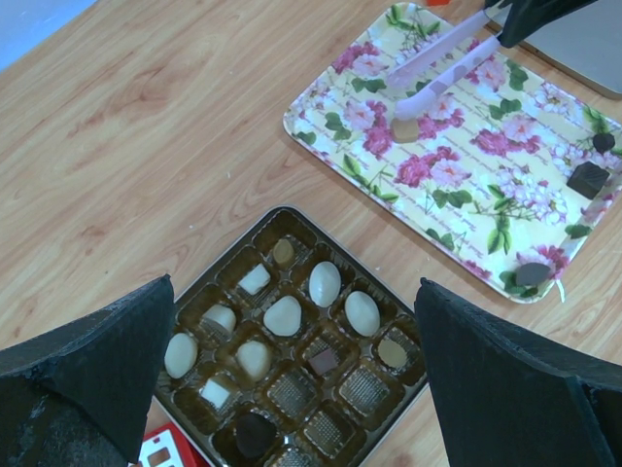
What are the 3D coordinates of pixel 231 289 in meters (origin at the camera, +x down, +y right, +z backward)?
(0.047, -0.067, -0.354)

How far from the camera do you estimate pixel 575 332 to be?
14.51 inches

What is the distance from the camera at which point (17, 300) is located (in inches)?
15.30

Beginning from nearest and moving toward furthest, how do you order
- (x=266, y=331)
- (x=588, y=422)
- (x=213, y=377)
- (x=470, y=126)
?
(x=588, y=422)
(x=213, y=377)
(x=266, y=331)
(x=470, y=126)

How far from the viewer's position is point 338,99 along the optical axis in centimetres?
44.5

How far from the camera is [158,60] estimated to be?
1.550ft

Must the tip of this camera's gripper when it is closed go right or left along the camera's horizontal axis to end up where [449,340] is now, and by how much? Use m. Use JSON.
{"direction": "right", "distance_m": 0.045}

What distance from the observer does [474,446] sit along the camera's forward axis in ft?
0.334

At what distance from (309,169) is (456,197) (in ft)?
0.475

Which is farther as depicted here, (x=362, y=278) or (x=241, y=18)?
(x=241, y=18)

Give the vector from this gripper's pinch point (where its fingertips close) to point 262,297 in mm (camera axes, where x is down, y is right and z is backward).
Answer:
(36, -36, -212)

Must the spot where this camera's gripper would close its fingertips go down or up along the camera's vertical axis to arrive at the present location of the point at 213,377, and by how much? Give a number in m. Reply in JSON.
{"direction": "down", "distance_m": 0.096}

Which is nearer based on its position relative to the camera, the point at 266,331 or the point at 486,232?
the point at 266,331

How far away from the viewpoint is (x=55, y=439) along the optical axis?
7.4 centimetres

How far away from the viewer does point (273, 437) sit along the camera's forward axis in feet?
1.083

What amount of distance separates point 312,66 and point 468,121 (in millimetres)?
176

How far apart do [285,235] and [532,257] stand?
226 millimetres

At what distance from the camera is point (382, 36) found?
0.471 metres

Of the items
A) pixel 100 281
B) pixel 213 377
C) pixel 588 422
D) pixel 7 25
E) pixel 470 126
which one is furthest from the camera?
pixel 7 25

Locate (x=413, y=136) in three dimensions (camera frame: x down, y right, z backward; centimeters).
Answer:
(-9.7, 10.2, -42.5)

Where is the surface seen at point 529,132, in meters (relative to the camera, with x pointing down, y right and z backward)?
(-0.101, 0.218, -0.427)

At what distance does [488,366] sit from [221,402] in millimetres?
272

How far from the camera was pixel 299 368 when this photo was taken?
35.2 centimetres

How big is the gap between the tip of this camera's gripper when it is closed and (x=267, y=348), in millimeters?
219

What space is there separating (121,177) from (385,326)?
300 mm

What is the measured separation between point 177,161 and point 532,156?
35.5 cm
